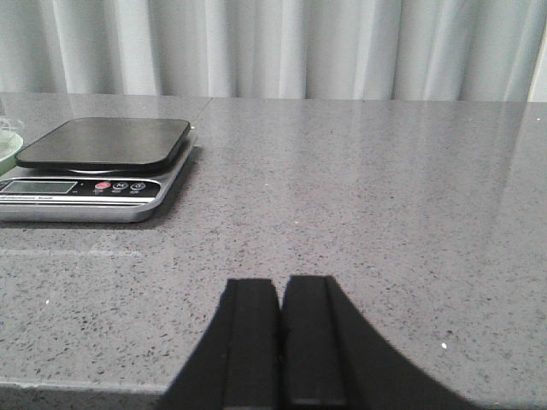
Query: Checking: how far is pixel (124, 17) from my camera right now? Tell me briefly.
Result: That's 28.7 in.
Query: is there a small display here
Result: Yes.
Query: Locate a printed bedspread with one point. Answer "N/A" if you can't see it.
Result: N/A
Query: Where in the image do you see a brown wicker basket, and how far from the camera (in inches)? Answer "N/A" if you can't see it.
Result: N/A
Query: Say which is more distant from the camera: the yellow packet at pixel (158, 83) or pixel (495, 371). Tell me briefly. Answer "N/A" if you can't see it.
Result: N/A
